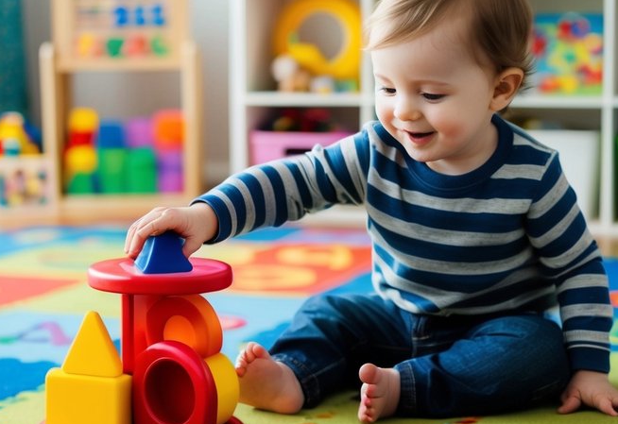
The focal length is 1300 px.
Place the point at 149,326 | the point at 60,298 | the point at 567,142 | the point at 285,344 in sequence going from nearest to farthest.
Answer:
the point at 149,326
the point at 285,344
the point at 60,298
the point at 567,142

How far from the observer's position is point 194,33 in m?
3.54

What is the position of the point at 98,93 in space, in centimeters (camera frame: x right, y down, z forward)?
(-58, -33, 358)

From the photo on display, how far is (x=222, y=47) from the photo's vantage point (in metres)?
3.52

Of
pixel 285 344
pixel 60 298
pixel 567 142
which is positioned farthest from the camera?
pixel 567 142

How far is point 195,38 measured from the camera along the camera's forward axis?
3.55 m

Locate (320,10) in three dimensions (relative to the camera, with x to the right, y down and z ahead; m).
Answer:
(0.03, -0.47, 3.08)

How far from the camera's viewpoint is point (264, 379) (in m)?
1.36

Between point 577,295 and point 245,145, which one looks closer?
point 577,295

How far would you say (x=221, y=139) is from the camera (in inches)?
140

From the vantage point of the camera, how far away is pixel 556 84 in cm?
291

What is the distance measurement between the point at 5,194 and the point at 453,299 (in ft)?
6.02

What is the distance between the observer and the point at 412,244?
144 cm

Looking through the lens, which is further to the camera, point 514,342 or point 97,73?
point 97,73

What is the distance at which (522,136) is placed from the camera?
145 cm

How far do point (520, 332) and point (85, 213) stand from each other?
1820 mm

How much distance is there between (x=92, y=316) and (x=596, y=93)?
6.27 feet

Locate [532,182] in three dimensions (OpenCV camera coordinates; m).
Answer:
(0.24, -0.03, 1.40)

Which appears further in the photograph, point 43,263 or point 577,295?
point 43,263

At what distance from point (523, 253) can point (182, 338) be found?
42 cm

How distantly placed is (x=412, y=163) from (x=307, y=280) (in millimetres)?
772

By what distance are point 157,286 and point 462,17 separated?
16.1 inches

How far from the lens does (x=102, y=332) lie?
1.18 metres
